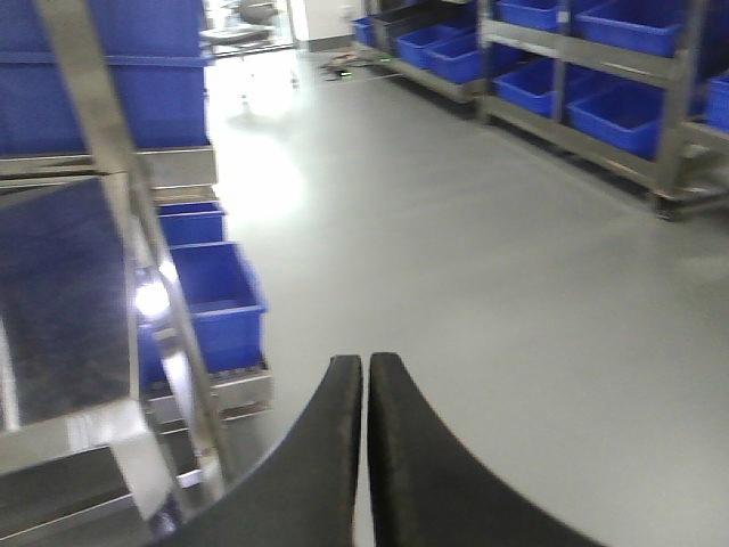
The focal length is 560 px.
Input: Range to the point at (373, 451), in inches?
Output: 4.0 inches
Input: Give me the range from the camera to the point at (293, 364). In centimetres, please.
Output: 167.2 centimetres
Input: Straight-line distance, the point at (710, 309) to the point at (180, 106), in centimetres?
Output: 163.3 centimetres
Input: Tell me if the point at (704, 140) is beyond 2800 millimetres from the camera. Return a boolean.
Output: false
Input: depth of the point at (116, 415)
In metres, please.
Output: 0.468 metres
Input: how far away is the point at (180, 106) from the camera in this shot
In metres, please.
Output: 0.987 metres
